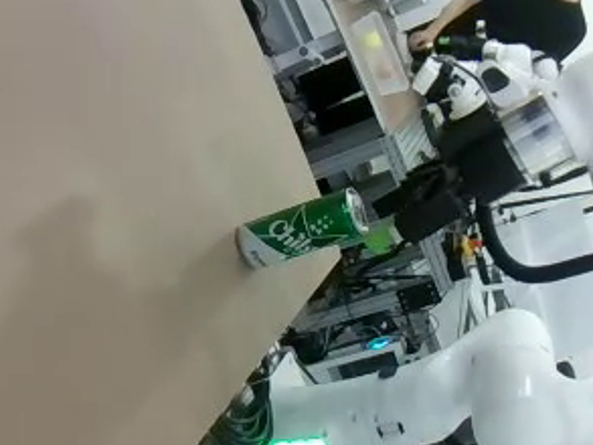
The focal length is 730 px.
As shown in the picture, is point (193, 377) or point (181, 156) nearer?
point (193, 377)

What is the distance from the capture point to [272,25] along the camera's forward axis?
4035 mm

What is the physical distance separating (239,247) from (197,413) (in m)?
0.226

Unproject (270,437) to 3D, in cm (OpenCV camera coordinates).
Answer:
(-3.1, 27.6, 91.9)

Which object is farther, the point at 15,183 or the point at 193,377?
the point at 193,377

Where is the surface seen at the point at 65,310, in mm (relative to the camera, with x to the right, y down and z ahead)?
(-162, 60, 497)

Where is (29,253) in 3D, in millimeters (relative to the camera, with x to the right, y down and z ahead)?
(-182, 19, 482)

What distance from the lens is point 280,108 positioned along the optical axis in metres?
1.045

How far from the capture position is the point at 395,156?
2.445 metres

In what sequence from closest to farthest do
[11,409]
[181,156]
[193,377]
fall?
1. [11,409]
2. [193,377]
3. [181,156]

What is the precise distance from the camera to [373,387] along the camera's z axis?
0.937 meters

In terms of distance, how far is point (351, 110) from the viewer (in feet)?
10.296

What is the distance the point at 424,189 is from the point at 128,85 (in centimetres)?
29.7

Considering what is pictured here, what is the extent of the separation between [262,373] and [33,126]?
1.785 ft

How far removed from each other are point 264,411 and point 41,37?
0.564m

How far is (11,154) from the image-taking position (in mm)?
495

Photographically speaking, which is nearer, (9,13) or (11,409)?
(11,409)

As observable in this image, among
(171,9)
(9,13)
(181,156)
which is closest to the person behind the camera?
(9,13)

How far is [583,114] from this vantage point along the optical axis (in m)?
0.653

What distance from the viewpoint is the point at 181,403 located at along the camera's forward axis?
588mm

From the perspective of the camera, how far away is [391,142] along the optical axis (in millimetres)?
2428

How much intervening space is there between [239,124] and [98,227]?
0.357m

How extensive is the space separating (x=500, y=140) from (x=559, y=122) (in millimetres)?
60
